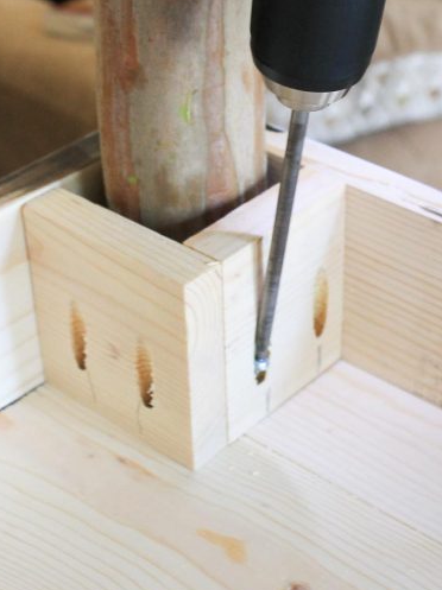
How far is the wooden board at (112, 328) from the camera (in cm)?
55.1
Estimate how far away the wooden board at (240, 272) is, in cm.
57.7
